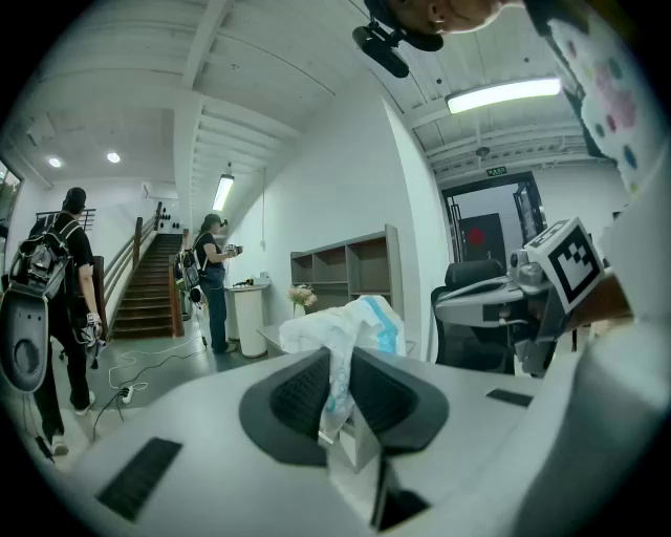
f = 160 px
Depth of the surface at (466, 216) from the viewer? 2.68 meters
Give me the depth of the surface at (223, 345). 1.51 meters
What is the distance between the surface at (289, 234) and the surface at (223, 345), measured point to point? 1.52 meters
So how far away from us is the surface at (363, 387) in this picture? 0.09 meters
